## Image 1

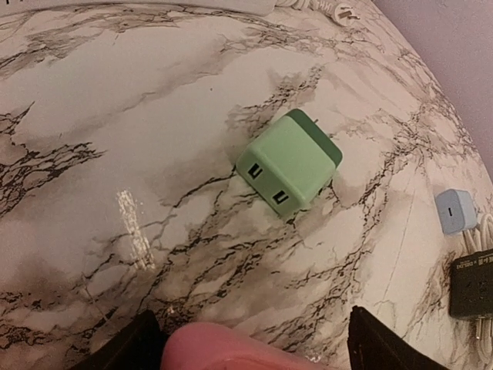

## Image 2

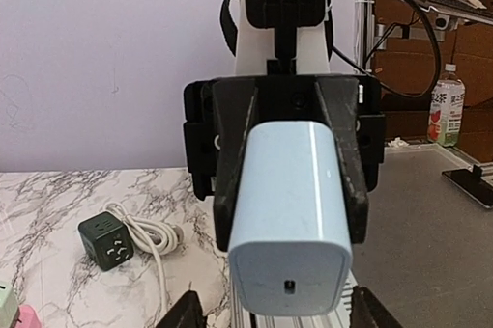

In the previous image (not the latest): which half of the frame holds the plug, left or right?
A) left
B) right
B) right
